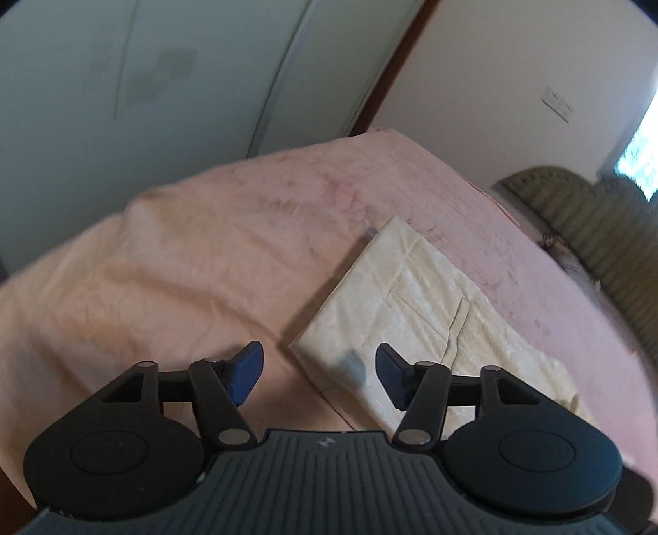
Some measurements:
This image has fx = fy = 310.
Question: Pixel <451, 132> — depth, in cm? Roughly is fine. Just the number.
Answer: 133

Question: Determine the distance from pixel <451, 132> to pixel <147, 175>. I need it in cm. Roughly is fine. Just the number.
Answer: 136

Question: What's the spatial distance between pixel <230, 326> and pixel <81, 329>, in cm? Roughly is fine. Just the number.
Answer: 9

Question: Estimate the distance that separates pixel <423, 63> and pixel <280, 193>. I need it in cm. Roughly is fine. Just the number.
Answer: 145

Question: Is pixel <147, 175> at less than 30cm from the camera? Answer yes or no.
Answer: no

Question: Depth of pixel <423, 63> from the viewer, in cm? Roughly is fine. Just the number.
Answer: 122

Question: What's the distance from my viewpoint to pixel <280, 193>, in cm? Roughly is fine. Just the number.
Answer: 29

